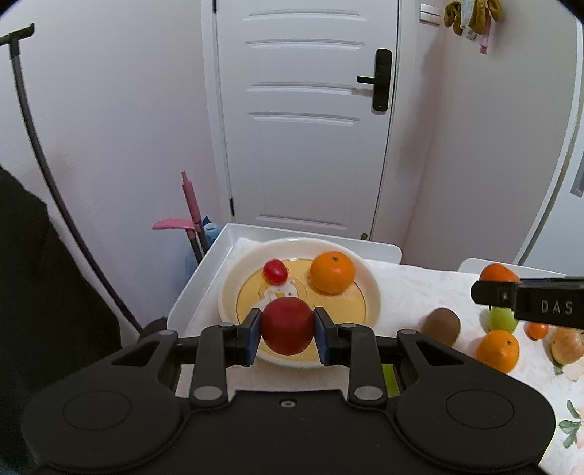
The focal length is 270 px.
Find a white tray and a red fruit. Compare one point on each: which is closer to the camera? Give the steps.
White tray: pixel (183, 310), depth ~ 30.1 cm
Red fruit: pixel (287, 319), depth ~ 13.5 cm
Comparison: 13.5 < 30.1
Closer: red fruit
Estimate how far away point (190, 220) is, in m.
1.17
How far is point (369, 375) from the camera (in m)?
0.07
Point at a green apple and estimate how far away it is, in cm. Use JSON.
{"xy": [502, 319], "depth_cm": 26.8}
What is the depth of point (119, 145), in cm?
64.8
